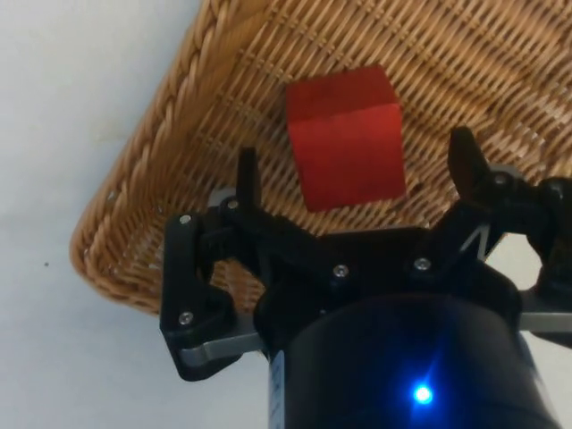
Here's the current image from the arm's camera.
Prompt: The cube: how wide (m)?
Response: 0.048 m.

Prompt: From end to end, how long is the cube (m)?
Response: 0.067 m.

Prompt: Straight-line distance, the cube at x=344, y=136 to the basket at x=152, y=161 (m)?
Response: 0.090 m.

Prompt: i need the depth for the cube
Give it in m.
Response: 0.238 m.

